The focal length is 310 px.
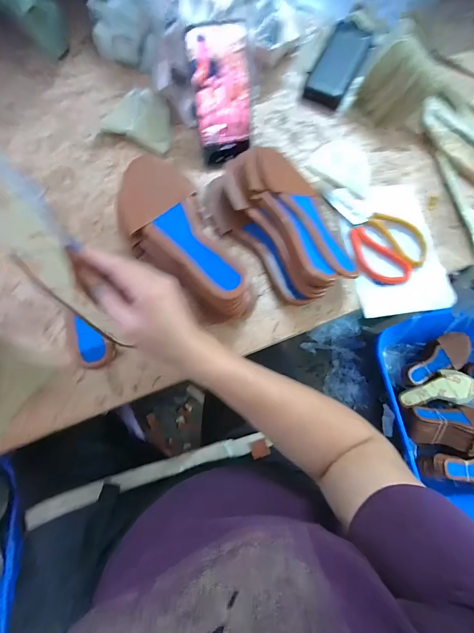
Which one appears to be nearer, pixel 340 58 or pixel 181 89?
pixel 181 89

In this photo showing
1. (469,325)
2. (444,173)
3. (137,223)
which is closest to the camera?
(137,223)

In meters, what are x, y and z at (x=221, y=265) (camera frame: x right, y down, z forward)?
(-0.018, -0.058, 0.357)

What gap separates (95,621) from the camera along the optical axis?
0.663ft

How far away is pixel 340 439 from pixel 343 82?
1.884 ft

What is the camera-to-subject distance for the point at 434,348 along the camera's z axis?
1.017 metres

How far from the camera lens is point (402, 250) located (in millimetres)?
452

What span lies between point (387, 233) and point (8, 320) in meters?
0.532

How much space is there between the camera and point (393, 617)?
6.57 inches

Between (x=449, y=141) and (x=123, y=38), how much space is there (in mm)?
564

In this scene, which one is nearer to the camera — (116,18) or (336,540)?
(336,540)

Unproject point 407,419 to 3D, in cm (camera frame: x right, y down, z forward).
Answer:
(52.4, 31.7, 96.2)

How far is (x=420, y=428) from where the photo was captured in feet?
3.042

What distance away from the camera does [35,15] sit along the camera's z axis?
440 millimetres

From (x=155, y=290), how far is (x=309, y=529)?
22.9cm

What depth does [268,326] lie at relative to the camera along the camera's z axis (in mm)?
415

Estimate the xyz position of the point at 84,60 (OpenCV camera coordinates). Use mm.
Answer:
(-272, -457, 558)

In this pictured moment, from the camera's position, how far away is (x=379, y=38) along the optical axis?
54.9cm

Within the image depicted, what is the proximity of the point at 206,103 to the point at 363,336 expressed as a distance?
34.85 inches

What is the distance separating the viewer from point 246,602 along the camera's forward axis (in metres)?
0.185

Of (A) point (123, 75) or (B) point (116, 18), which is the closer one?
(B) point (116, 18)

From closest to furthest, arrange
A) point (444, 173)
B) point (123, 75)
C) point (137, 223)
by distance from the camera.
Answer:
point (137, 223) < point (444, 173) < point (123, 75)

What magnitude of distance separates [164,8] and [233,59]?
0.108m
